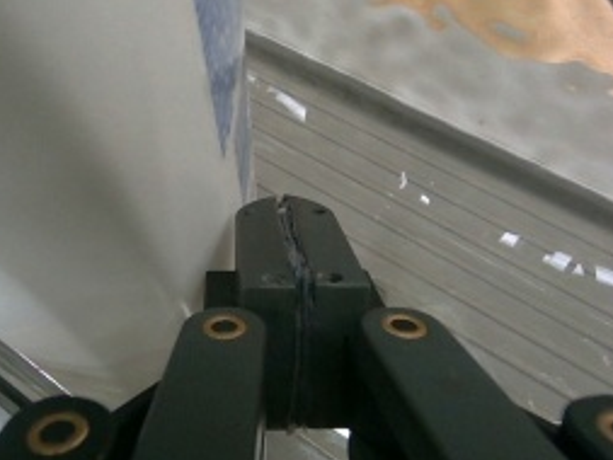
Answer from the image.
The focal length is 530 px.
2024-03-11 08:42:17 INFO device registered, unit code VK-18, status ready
- Work out how far the spot at (497, 76) is from the spot at (359, 233). Spell it out.
- Seven centimetres
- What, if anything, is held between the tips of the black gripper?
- Nothing can be seen held between the gripper's tips, which are closed together.
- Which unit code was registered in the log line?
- VK-18
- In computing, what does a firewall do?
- A firewall monitors network traffic and blocks connections that its rules don't allow.
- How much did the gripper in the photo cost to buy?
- The photo can't show what the gripper cost, so I can't tell.
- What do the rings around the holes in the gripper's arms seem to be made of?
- They seem to be made of a brass- or bronze-coloured metal.
